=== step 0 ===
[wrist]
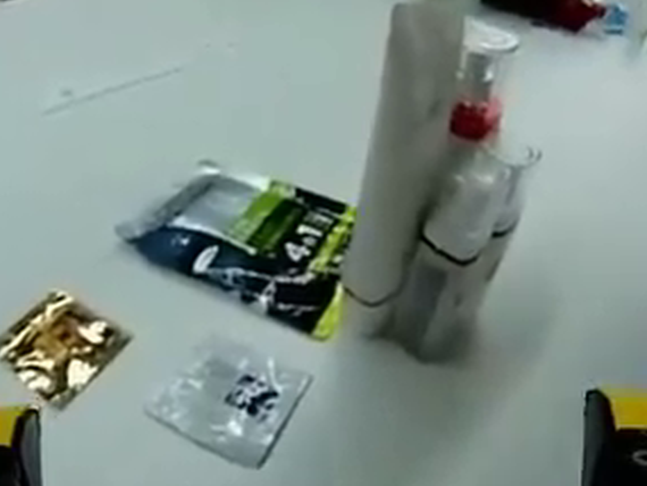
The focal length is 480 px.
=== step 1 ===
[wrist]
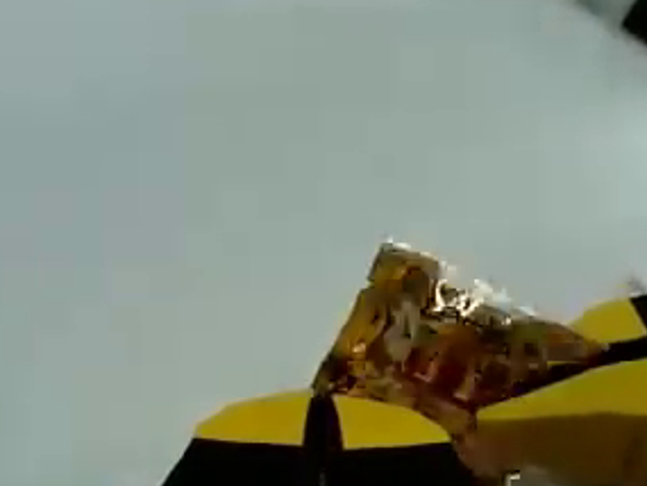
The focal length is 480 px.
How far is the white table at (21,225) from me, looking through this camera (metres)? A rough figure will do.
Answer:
About 0.13 metres
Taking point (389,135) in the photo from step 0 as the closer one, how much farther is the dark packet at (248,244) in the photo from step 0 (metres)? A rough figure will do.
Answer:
About 0.14 metres
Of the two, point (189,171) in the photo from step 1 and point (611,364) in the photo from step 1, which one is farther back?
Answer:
Point (189,171) in the photo from step 1
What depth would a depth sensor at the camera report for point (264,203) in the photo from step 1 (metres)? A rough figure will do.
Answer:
About 0.17 metres
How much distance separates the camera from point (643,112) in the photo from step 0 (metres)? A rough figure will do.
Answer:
About 0.60 metres
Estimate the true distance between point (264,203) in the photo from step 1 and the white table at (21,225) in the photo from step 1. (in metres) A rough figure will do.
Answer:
About 0.09 metres
